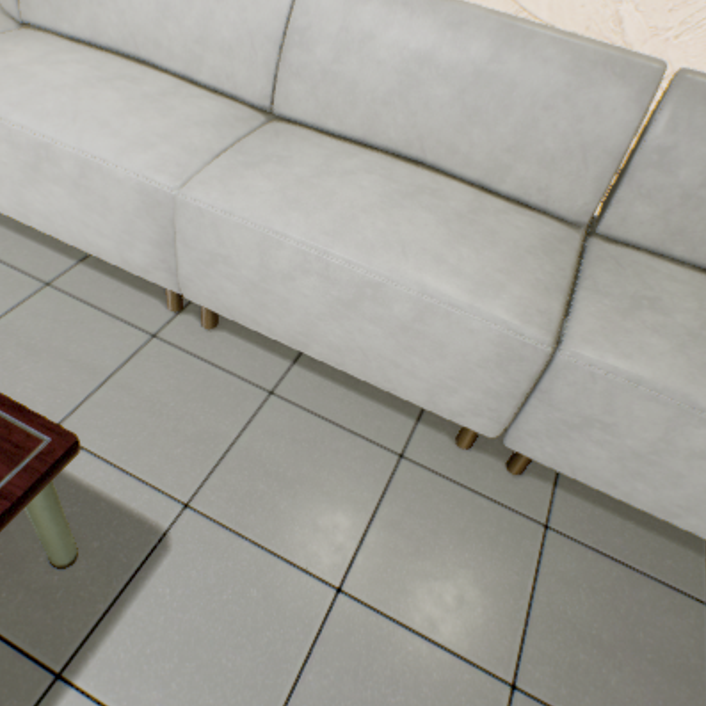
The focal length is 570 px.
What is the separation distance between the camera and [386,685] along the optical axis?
57.2 inches

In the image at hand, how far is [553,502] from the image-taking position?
1916 mm

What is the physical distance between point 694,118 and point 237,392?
165 centimetres

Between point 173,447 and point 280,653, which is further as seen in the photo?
point 173,447

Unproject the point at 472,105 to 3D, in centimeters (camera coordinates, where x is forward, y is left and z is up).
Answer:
(184, -38, 80)

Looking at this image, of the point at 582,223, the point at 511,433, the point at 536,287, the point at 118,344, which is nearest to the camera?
the point at 536,287

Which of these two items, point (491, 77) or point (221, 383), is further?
point (221, 383)

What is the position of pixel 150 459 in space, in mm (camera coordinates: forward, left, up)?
(1743, 630, -328)

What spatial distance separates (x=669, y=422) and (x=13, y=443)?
5.09 feet

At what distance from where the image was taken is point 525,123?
181cm

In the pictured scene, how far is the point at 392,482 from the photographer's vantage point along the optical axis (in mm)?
1851

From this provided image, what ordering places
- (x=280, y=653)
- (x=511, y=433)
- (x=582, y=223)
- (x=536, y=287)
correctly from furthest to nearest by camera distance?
(x=582, y=223)
(x=511, y=433)
(x=536, y=287)
(x=280, y=653)

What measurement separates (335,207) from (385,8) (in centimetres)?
71

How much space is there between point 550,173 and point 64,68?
1.77 metres

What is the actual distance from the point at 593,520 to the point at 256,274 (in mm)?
1342

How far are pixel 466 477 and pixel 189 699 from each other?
1033 mm

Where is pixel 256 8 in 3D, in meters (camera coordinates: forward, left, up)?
(1.94, 0.34, 1.21)

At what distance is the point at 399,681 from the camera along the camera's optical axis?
4.80 ft

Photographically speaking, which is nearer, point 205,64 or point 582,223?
point 582,223

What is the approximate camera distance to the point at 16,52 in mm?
2071

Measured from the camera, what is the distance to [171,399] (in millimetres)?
1909

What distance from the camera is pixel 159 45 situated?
82.9 inches

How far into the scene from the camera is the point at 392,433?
1985 mm
